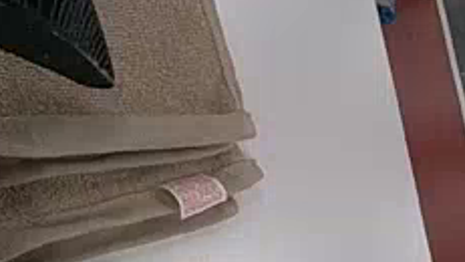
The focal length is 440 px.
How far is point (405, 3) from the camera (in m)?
2.480
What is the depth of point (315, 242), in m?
0.310
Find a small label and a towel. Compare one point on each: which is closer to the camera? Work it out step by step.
Small label: pixel (196, 190), depth ≈ 23.4 cm
Towel: pixel (73, 212), depth ≈ 19.6 cm
Depths: 19.6 < 23.4
Closer: towel
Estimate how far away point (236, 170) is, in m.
0.265
